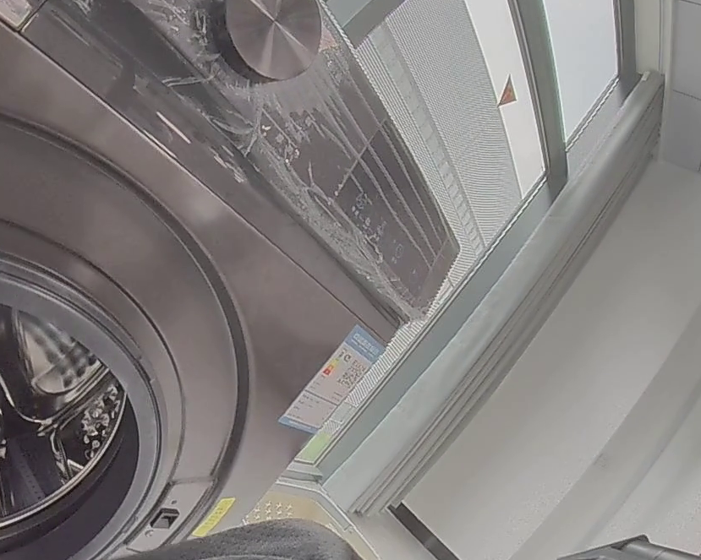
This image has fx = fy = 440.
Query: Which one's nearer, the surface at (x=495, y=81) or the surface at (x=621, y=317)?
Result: surface at (x=495, y=81)
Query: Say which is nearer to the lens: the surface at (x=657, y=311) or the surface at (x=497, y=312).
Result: surface at (x=497, y=312)
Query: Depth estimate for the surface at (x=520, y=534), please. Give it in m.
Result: 2.02
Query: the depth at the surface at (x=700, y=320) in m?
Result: 2.14
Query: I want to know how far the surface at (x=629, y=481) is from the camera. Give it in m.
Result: 2.00
